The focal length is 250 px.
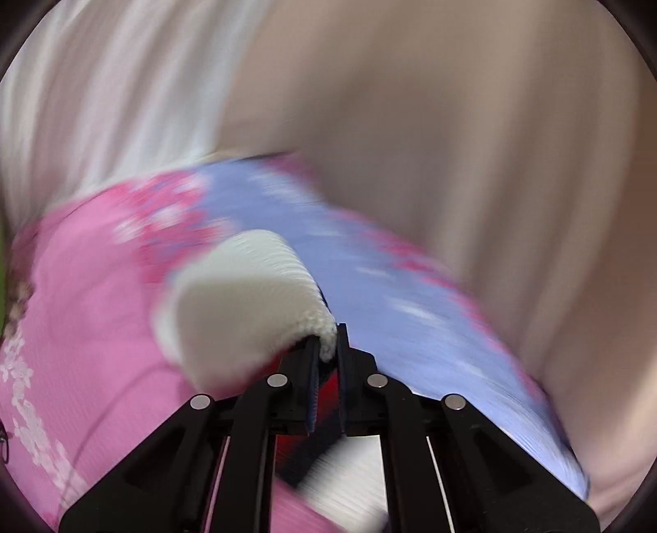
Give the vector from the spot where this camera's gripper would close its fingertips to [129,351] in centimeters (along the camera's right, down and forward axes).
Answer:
(-18.7, 4.4, 4.5)

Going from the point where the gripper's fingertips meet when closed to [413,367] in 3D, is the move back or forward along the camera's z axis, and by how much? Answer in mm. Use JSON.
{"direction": "forward", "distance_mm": 151}

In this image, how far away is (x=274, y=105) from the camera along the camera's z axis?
1.076 feet

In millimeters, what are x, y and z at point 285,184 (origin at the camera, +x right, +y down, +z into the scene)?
(-71, -142, 410)

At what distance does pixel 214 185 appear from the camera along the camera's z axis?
13.65 inches

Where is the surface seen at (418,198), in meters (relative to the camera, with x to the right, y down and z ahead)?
(0.143, -0.109, 0.369)

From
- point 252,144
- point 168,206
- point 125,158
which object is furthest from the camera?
point 252,144

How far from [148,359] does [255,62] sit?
40.2 cm

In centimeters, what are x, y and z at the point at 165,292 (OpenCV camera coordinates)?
(-17.0, 2.6, 22.7)

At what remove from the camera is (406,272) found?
399mm

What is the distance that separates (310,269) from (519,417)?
0.436 meters

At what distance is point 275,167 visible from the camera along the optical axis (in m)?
0.426

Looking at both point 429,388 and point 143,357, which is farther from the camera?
point 429,388

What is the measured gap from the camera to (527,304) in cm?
30.9

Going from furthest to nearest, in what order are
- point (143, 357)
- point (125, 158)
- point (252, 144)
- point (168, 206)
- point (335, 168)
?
point (335, 168) → point (252, 144) → point (168, 206) → point (125, 158) → point (143, 357)

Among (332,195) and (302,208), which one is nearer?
(302,208)

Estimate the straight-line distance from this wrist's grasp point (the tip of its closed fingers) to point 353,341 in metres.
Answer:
0.158

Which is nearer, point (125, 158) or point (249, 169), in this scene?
point (125, 158)

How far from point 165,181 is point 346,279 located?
0.311 meters

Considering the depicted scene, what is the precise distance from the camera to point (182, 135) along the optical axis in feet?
0.941

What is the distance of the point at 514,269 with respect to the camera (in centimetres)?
30.9

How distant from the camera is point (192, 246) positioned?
27.5 centimetres

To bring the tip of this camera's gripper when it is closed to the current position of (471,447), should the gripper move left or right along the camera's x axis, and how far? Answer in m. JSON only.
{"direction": "right", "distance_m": 0.035}

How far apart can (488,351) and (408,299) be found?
0.184 metres

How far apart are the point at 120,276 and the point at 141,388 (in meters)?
0.126

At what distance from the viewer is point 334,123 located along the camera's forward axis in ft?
1.179

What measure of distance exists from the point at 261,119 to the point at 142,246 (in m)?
0.257
